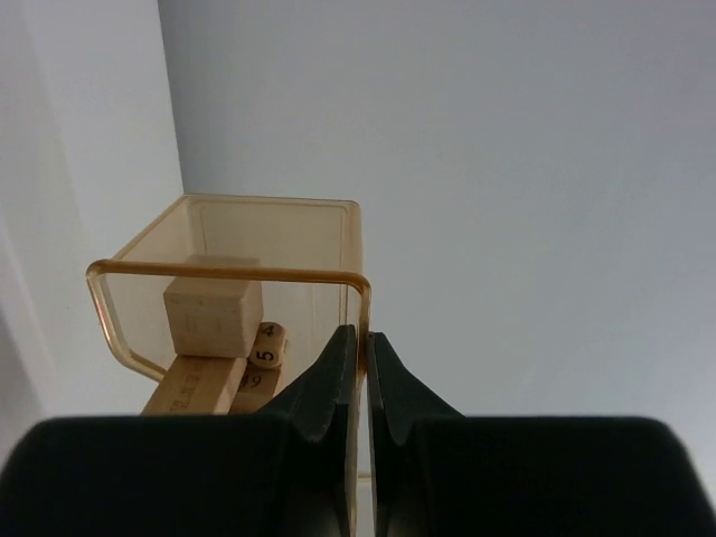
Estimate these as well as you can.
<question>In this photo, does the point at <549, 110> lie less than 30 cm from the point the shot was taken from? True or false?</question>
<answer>false</answer>
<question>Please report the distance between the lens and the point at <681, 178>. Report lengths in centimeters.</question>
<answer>I'd say 55.7 cm.</answer>
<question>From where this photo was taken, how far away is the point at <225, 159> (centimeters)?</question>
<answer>53.4 cm or so.</answer>
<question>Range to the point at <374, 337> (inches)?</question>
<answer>Close to 5.1 in.</answer>
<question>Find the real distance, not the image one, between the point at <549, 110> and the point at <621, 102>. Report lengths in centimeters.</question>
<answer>I get 8.0 cm.</answer>
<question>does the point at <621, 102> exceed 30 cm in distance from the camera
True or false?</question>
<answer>true</answer>
